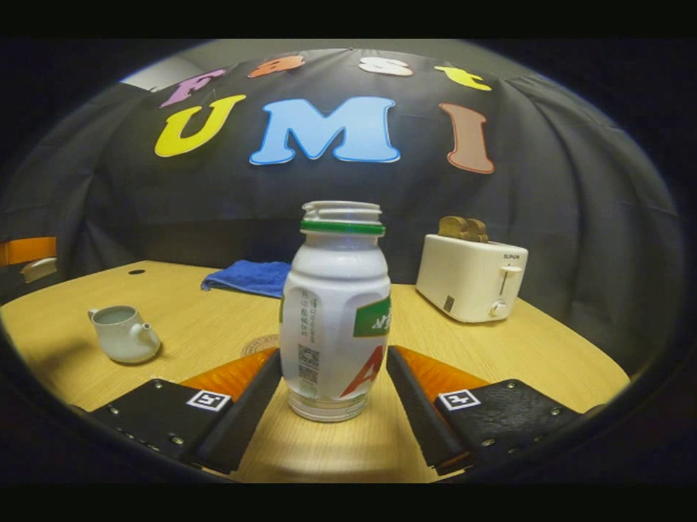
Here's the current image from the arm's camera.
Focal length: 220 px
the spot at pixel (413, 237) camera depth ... 19.1in
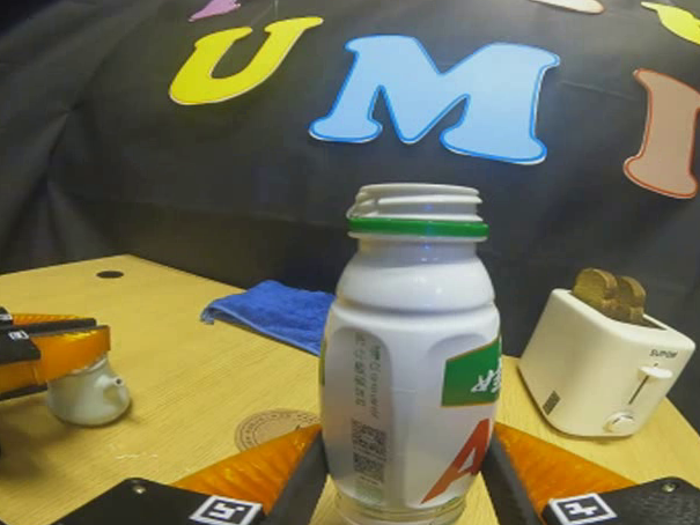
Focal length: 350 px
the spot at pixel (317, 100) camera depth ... 20.0in
